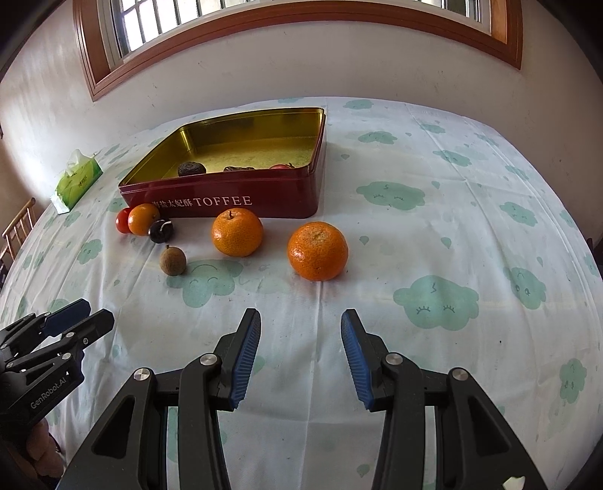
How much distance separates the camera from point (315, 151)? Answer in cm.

18.7 centimetres

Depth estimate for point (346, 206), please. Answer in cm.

21.2 centimetres

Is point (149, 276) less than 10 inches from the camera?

Yes

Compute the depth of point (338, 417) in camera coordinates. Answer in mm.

108 millimetres

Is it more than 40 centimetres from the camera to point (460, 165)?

No

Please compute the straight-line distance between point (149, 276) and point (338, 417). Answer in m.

0.192 metres

